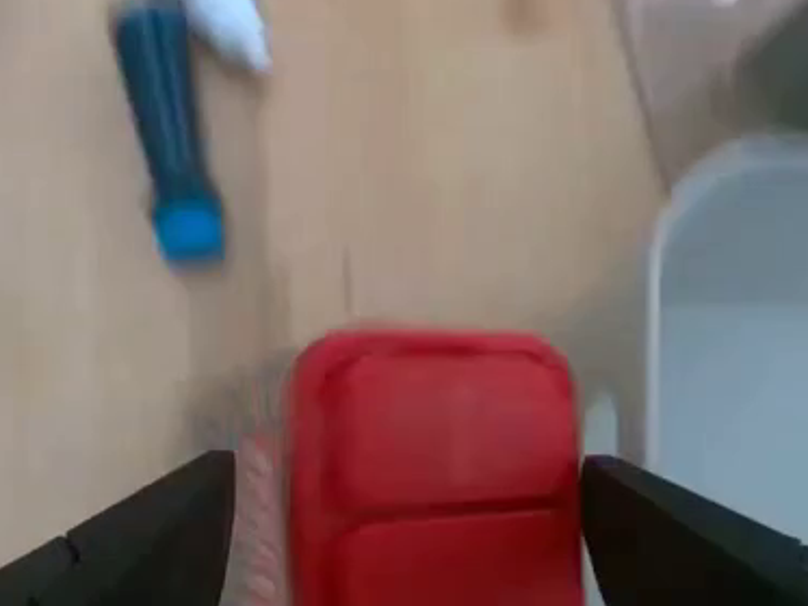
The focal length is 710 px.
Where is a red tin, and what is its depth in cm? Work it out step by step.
Location: (429, 533)
Edges: (289, 536), (579, 536)
Span in the image = 579 - 289 = 290 px
True span ≈ 4.1 cm
Depth = focal length × true span / span in the image = 710 × 4.1 / 290 = 10.0 cm
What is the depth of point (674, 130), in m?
0.196
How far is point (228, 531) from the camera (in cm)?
10.3
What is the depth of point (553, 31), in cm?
19.6
